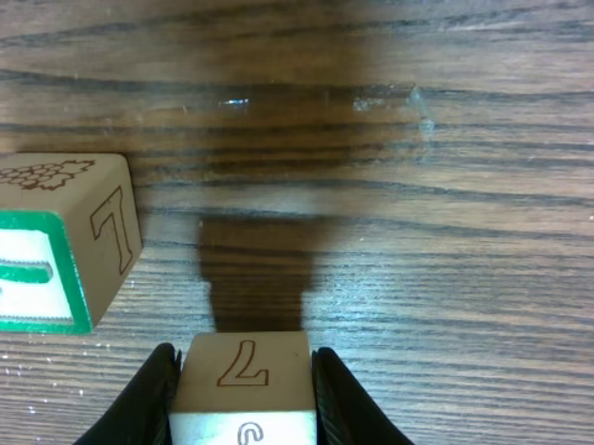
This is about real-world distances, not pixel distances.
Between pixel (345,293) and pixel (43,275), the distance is seventy-three millimetres.
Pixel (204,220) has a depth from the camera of one hundred one millimetres.
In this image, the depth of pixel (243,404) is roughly seventy-six millimetres.
